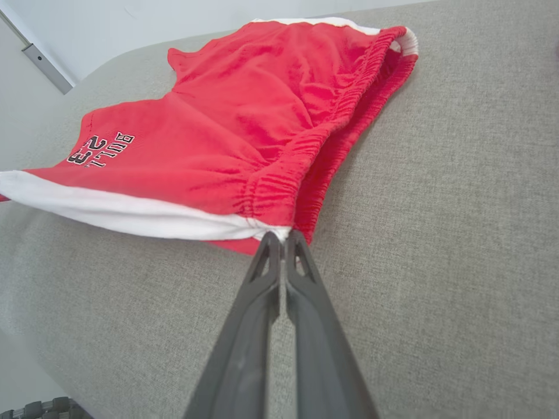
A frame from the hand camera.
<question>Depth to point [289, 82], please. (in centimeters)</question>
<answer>22.6 centimeters</answer>
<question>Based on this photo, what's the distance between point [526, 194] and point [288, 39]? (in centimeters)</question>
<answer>22.6 centimeters</answer>
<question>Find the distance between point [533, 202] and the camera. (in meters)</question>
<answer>0.127 meters</answer>
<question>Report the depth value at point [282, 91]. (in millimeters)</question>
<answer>214 millimeters</answer>
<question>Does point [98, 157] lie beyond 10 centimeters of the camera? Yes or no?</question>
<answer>Yes</answer>
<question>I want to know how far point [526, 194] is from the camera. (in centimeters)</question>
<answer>13.0 centimeters</answer>
